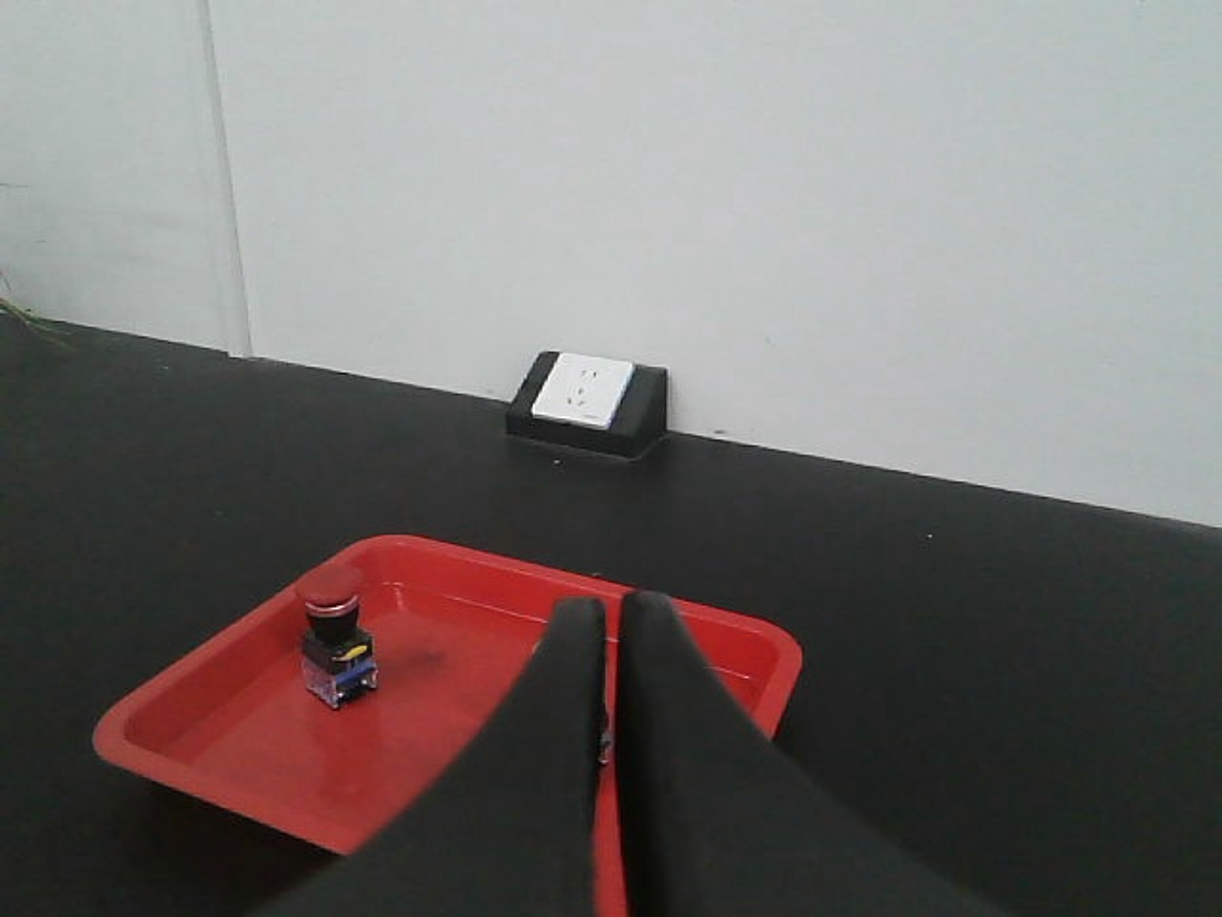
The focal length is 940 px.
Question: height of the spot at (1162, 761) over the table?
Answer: Approx. 0 mm.

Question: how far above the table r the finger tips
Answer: Approx. 289 mm.

